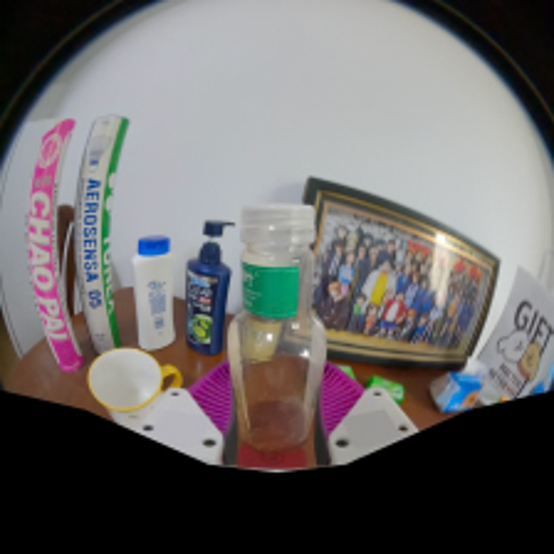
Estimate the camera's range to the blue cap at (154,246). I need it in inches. Looks like 11.1 inches.
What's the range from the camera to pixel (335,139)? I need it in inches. Around 15.5 inches.
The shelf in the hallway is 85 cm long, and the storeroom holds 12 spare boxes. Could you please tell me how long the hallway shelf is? 85 cm
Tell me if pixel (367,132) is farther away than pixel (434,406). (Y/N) Y
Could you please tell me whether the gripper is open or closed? Partly open, around a bottle
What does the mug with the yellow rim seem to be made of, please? Probably ceramic
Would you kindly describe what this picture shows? A gripper with magenta fingers is around a clear bottle with a green label on a brown table, with a mug, other bottles, tall printed tubes and a framed group photo nearby.
